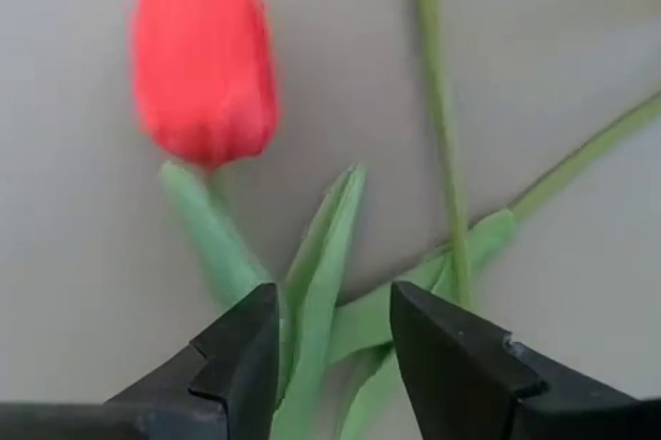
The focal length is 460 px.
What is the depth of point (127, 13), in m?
0.112
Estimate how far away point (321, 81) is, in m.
0.129
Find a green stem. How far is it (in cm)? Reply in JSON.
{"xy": [641, 116], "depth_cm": 15.7}
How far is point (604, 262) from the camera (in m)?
0.173
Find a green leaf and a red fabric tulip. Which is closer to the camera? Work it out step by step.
Green leaf: at (311, 286), depth: about 13.1 cm
Red fabric tulip: at (204, 84), depth: about 9.0 cm
Compare the depths: 9.0 < 13.1
Closer to the camera: red fabric tulip
